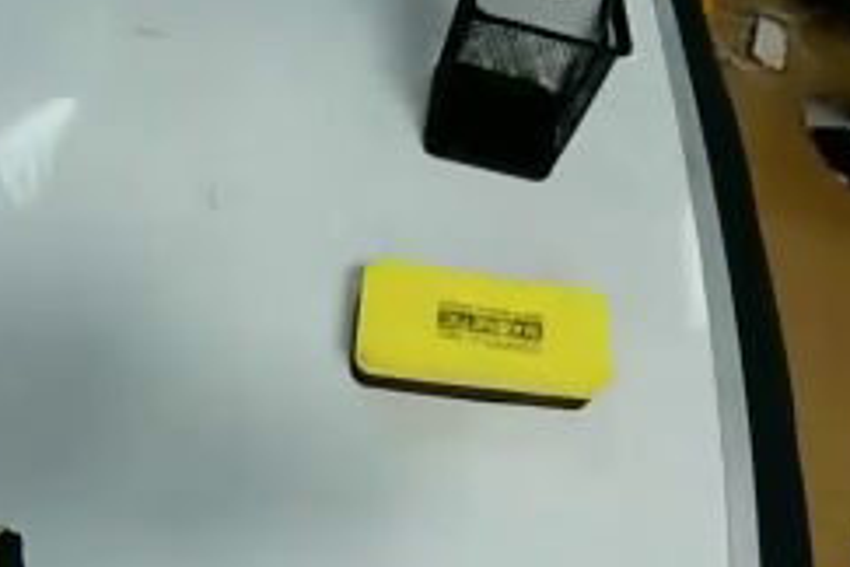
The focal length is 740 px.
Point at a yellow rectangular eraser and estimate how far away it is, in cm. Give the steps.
Location: (435, 330)
Edges: (359, 318), (609, 354)
Size in the image = √((609 − 359)² + (354 − 318)²) = 253 px
Real size ≈ 10.8 cm
Depth = focal length × real size / size in the image = 740 × 10.8 / 253 = 31.6 cm
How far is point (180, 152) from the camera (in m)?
0.350
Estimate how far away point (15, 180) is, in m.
0.317
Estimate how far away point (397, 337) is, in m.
0.294
